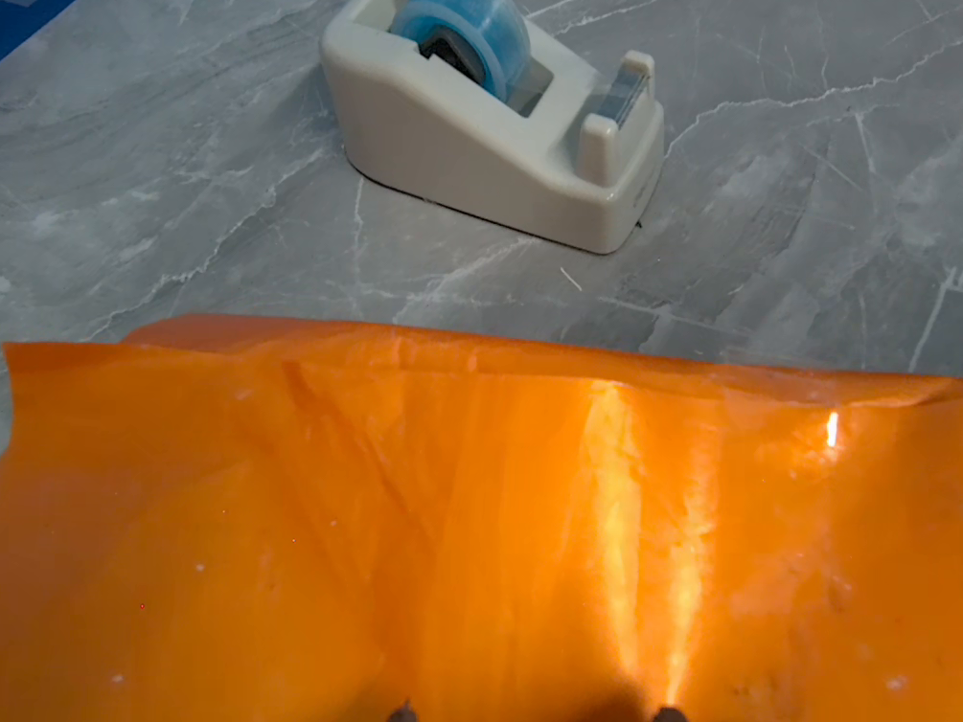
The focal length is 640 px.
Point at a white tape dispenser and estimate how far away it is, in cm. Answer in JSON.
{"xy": [480, 119], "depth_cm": 21.0}
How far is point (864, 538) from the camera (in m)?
0.107
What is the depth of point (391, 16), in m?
0.227
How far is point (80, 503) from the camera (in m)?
0.114
